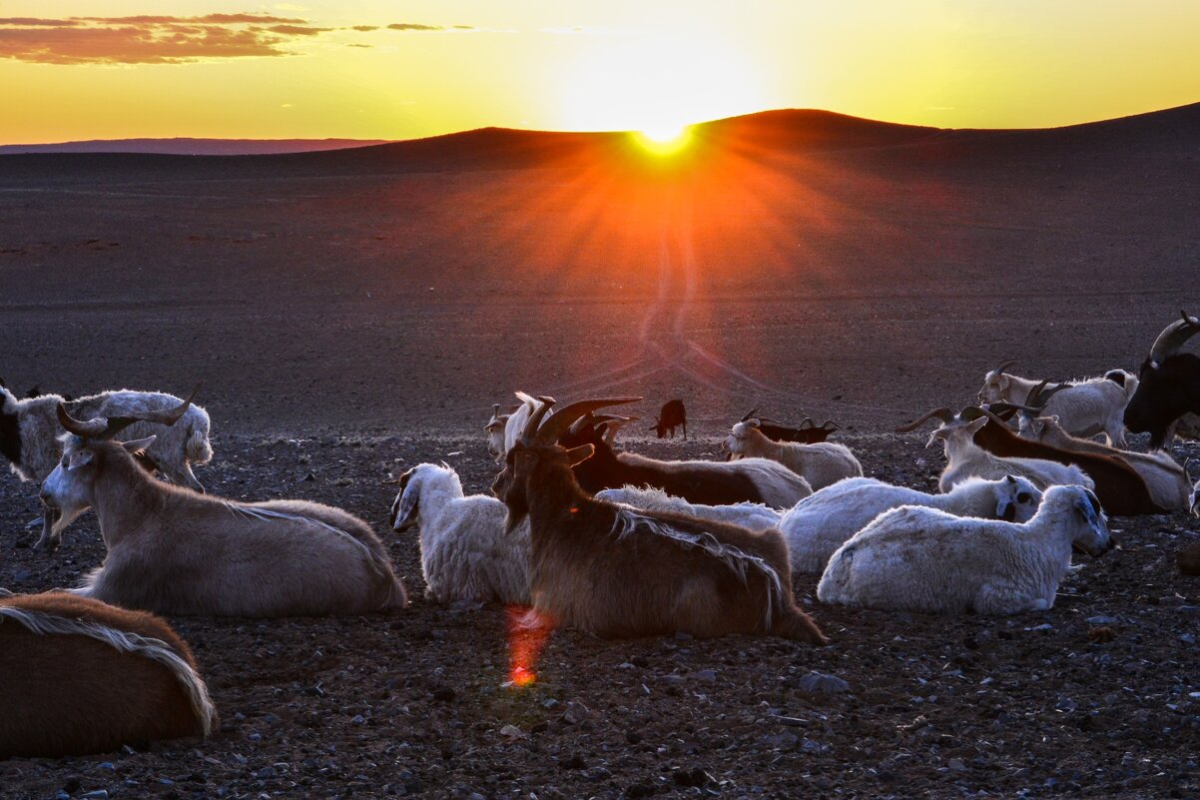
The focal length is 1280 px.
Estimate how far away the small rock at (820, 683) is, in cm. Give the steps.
Edge pixels: (799, 680), (849, 688)
Actual size ≈ 26.6 cm
Apparent size = sqrt((849 - 799)^2 + (688 - 680)^2) = 51 px
Distance = focal length * actual size / apparent size = 1280 * 26.6 / 51 = 667.6 cm
